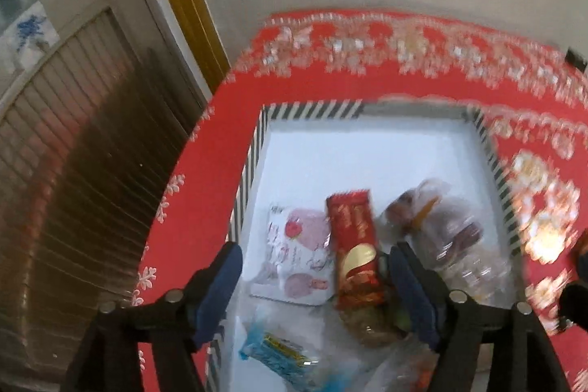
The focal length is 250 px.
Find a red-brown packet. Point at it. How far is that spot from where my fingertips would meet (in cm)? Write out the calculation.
Where the fingertips would meet: pixel (314, 244), depth ≈ 13.1 cm
Red-brown packet: pixel (353, 238), depth ≈ 16.2 cm
Forward = object depth − fingertip depth = 16.2 − 13.1 = 3.1 cm
Right of the fingertips ≈ 2.6 cm
Down from the fingertips ≈ 0.4 cm
Distance = √(forward² + right² + down²) = √(3.1² + 2.6² + 0.4²) = 4.1 cm
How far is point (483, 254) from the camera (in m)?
0.141
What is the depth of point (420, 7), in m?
0.427
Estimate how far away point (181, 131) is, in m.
0.526
